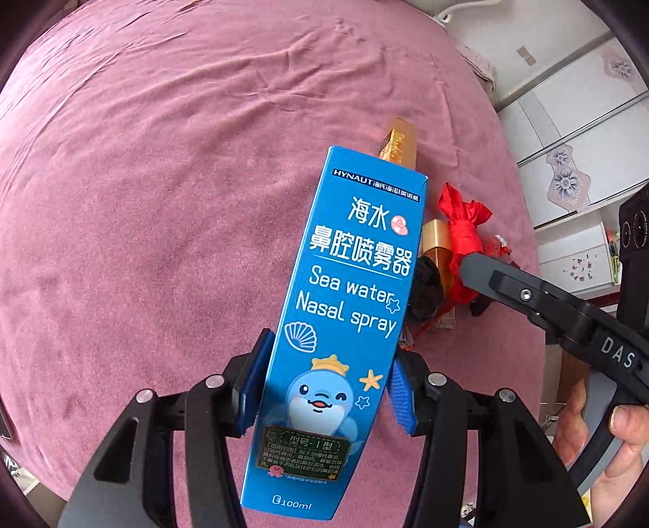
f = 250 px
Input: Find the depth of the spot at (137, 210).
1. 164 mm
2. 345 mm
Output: 1
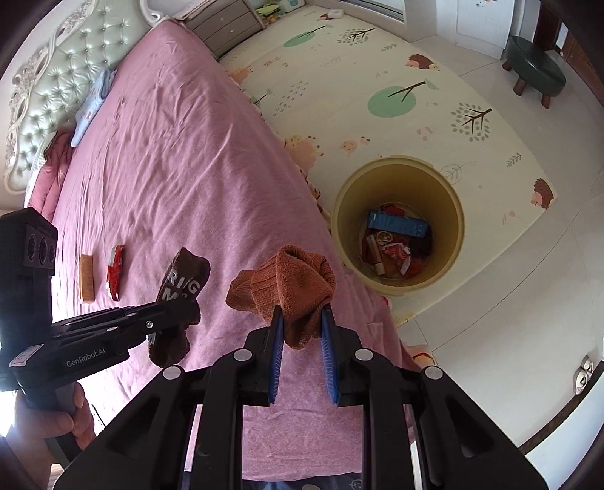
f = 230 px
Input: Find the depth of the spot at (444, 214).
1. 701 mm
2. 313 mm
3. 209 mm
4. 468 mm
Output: 4
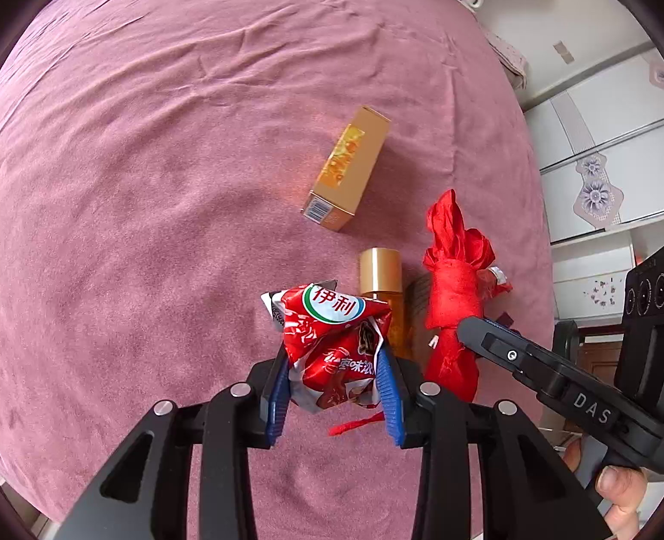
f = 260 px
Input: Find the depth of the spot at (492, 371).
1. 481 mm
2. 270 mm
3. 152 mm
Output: 2
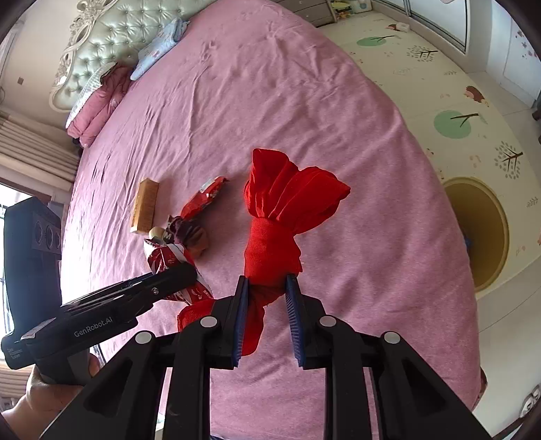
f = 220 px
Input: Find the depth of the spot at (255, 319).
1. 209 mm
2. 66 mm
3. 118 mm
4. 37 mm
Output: 3
